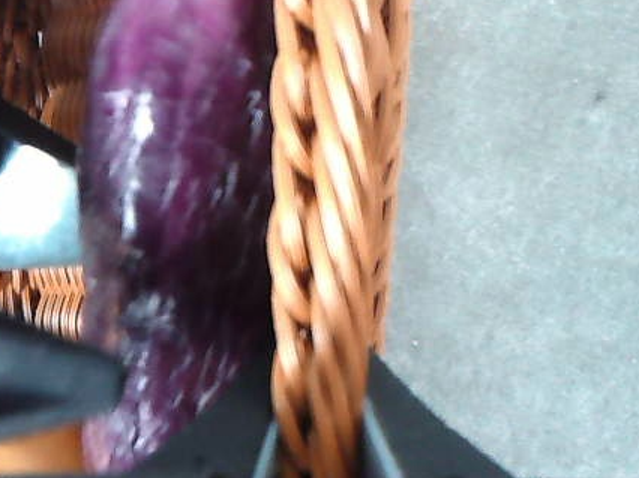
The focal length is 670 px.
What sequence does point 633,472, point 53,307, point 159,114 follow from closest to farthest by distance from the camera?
point 159,114
point 633,472
point 53,307

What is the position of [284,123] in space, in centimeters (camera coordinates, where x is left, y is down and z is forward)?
(0.5, -1.5, 8.7)

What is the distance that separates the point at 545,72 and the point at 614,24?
0.086 ft

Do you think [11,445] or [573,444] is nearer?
[11,445]

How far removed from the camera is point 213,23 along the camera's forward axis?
11.4cm

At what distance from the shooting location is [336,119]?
0.084 meters

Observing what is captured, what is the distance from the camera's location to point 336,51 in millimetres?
83

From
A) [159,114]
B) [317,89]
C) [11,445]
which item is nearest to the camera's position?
[317,89]

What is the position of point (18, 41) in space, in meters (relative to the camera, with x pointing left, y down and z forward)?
(0.111, -0.073, 0.250)

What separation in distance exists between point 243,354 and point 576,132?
15.8cm

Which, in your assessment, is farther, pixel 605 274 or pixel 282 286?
pixel 605 274

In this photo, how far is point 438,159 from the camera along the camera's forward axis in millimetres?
250

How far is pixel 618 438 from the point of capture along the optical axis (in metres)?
0.221

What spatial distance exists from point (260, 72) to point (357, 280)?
4.8 centimetres

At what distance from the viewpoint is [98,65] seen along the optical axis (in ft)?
0.403

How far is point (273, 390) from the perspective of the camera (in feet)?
0.318

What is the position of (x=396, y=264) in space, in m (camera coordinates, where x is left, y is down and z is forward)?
(-0.029, 0.010, 0.256)

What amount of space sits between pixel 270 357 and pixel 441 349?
0.141m

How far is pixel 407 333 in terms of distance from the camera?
0.253m

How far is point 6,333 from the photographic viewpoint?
0.110 m

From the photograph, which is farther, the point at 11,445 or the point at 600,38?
the point at 600,38

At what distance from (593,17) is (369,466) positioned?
0.192 meters

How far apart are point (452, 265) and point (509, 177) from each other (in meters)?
0.038
